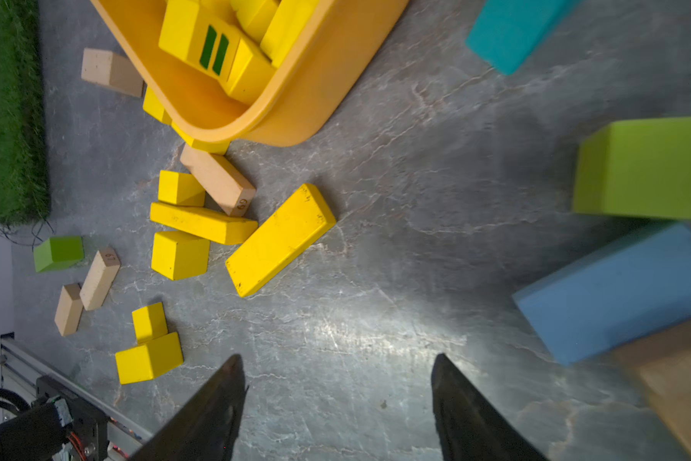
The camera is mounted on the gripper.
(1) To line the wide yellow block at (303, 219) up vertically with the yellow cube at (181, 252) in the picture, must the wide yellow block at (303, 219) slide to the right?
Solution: No.
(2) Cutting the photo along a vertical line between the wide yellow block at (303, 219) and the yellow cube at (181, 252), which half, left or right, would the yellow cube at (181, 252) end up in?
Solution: Left.
